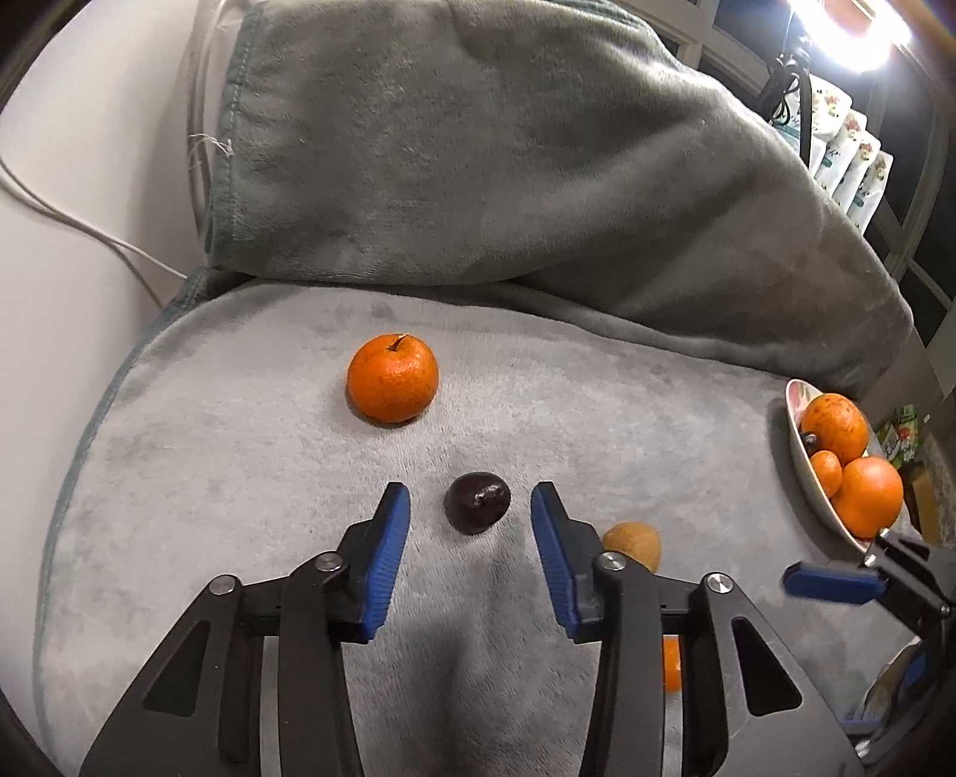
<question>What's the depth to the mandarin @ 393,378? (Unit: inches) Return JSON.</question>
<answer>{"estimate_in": 5.8}</answer>
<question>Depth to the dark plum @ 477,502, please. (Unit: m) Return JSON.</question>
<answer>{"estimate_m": 0.131}</answer>
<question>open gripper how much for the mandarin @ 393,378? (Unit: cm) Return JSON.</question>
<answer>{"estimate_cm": 4.1}</answer>
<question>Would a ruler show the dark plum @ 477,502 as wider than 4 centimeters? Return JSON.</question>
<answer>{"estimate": false}</answer>
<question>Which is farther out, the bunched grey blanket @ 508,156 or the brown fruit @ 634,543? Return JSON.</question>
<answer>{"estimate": "bunched grey blanket"}</answer>
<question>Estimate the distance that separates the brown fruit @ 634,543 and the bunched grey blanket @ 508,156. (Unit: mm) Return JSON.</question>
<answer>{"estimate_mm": 195}</answer>
